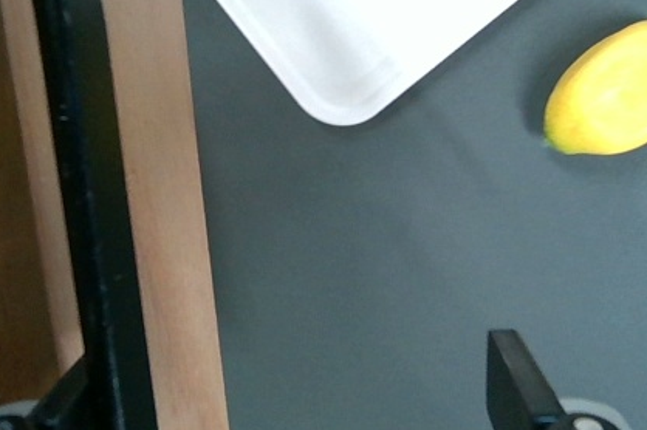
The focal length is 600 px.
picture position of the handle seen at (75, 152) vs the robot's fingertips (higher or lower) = higher
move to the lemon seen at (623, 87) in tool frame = 15.1 cm right; 5.9 cm up; 15.6 cm forward
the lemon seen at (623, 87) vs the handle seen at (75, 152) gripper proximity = handle
